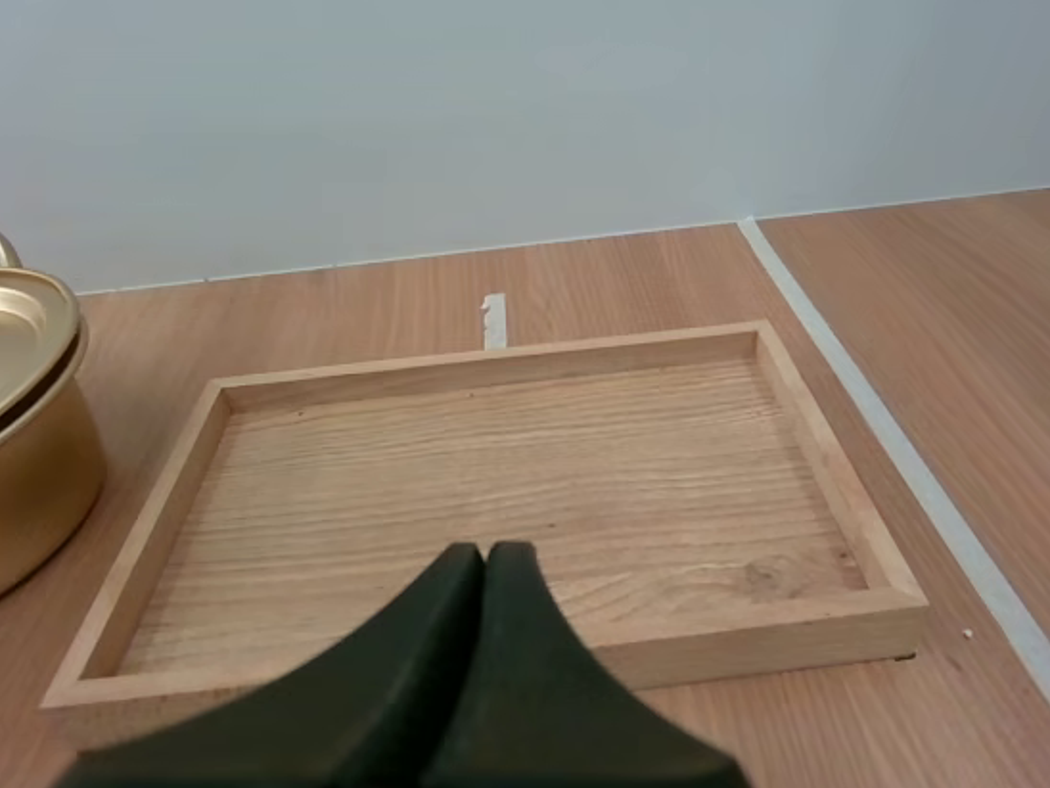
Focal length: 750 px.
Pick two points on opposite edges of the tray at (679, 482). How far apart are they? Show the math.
Actual span: about 25.8 cm
Edge pixels: (114, 567), (861, 487)
Span in the image = sqrt((861 - 114)^2 + (567 - 487)^2) = 751 px
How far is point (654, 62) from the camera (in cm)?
41.2
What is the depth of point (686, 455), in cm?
29.8
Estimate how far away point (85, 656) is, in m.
0.22
